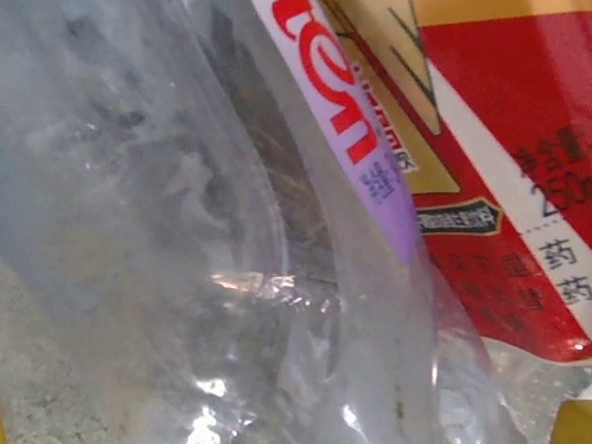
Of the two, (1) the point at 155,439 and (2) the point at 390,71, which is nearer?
(2) the point at 390,71

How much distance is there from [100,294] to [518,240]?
74mm

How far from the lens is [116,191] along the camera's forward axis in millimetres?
105

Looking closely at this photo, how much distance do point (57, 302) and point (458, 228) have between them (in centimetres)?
7.3

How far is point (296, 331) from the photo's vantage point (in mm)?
117

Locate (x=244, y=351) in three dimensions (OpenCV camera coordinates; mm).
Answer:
(-11, 28, 117)

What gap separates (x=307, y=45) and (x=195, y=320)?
6.7 cm

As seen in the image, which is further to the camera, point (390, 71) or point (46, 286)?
point (46, 286)

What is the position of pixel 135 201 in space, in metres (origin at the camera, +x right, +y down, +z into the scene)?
(-0.032, -0.004, 0.106)

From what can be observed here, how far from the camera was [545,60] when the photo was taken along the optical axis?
73mm

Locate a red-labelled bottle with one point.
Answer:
(510, 102)

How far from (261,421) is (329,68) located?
81 mm

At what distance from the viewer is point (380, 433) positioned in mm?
123

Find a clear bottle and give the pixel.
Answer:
[163,242]

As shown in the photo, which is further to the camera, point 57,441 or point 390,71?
point 57,441

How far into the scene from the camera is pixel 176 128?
0.109 metres

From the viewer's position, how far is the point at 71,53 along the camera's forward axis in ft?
0.333

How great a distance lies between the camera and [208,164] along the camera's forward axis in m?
0.110

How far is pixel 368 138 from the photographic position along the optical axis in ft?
0.230
